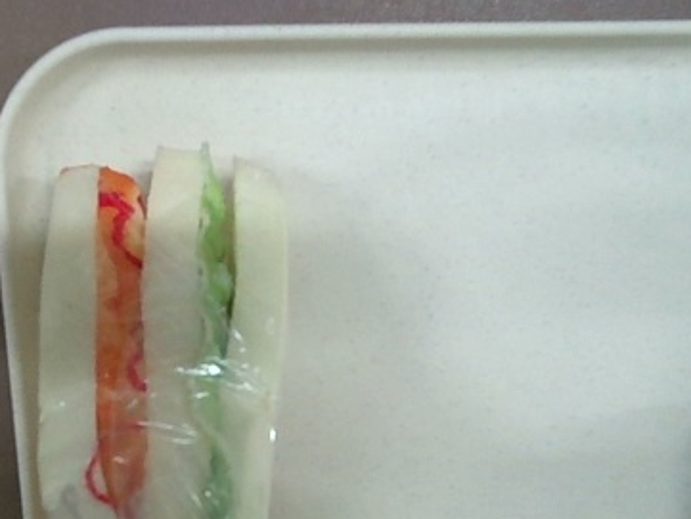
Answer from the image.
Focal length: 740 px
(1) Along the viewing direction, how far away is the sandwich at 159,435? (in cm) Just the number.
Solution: 12.7
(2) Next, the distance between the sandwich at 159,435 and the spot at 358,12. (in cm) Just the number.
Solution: 12.4
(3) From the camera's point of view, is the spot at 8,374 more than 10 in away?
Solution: no
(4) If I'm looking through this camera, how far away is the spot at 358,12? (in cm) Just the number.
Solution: 19.8
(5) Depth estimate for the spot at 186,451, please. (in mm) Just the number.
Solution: 126
